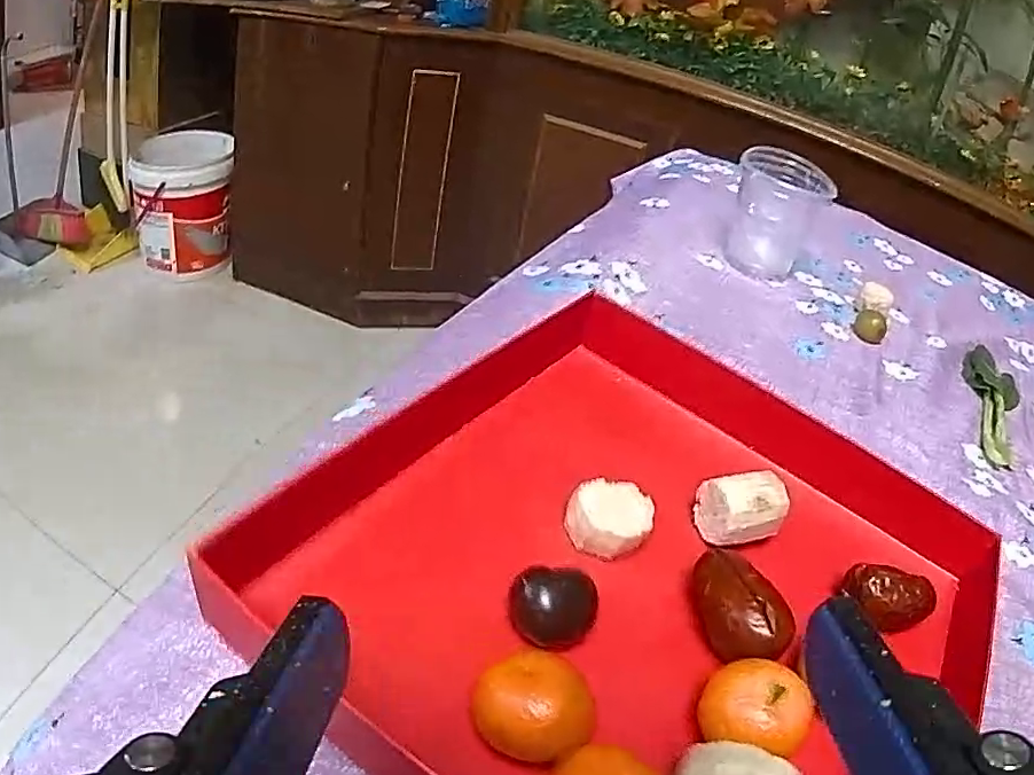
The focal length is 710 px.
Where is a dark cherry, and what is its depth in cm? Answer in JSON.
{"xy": [553, 608], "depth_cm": 21.7}
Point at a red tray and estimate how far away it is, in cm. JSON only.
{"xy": [418, 521], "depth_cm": 25.1}
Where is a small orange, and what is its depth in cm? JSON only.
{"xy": [533, 702], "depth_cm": 18.2}
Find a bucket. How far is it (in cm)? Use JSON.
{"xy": [182, 169], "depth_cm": 151.0}
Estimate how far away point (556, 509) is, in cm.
27.5
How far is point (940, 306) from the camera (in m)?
0.582
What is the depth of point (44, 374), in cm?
128.4
